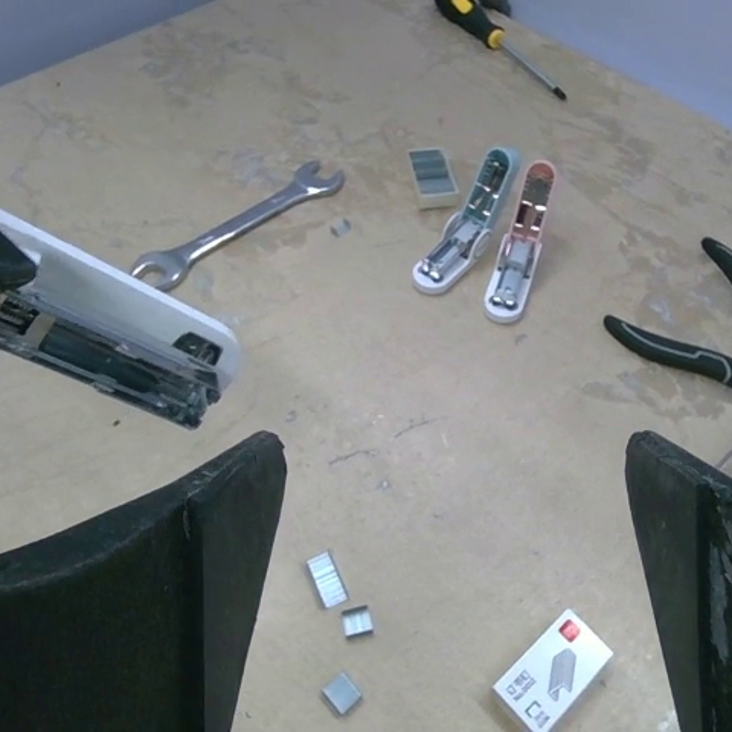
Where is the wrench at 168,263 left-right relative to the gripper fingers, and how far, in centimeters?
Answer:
Maybe 20 centimeters to the left.
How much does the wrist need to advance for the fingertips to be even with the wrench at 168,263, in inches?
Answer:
Looks like 10 inches.
